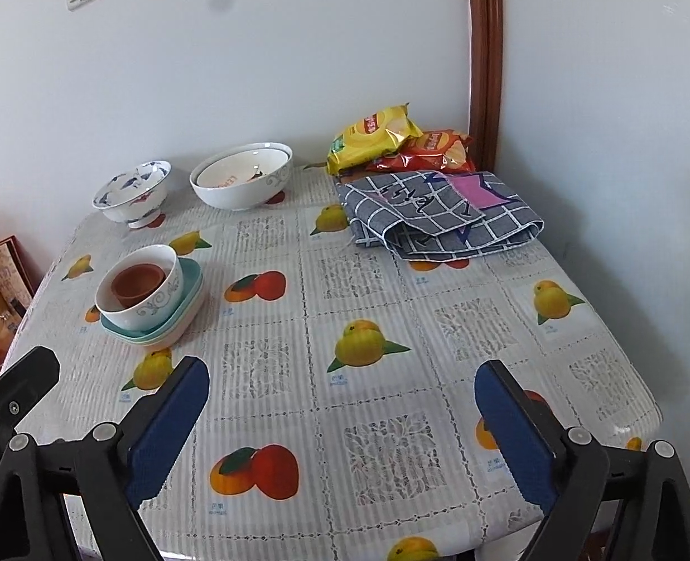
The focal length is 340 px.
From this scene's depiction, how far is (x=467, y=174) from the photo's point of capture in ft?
1.750

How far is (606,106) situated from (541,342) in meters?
0.375

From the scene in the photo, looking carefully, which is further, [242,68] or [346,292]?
[242,68]

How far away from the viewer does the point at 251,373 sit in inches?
13.53

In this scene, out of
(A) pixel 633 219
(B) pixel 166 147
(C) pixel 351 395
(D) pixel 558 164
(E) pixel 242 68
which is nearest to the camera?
(C) pixel 351 395

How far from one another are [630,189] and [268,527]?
605mm

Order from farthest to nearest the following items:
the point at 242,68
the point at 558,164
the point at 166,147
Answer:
the point at 166,147 → the point at 242,68 → the point at 558,164

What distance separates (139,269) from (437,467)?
406 millimetres

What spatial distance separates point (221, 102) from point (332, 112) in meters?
0.234

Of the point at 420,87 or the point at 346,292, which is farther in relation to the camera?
the point at 420,87

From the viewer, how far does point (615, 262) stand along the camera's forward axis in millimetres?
425

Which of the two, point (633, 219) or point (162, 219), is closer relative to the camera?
point (633, 219)

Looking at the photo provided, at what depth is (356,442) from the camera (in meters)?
0.284

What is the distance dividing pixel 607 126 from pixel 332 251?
1.548 ft

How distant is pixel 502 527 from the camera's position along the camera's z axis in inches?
8.35

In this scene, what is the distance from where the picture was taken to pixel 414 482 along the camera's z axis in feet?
0.826

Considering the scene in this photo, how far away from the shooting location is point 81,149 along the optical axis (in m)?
0.573

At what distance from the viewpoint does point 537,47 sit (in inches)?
17.78

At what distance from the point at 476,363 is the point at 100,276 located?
23.08 inches

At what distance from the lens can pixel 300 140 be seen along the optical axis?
0.688 m

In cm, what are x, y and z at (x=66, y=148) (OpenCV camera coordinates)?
(-64.8, -29.7, 55.7)

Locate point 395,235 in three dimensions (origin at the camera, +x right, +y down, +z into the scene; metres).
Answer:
(0.068, -0.060, 0.452)

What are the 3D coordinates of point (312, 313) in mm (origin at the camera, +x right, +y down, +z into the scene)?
(-38, 39, 399)
